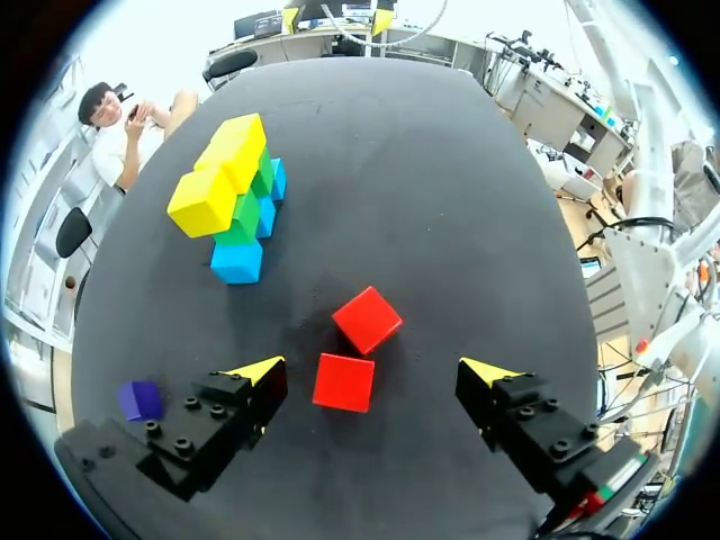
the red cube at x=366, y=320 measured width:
3.1 centimetres
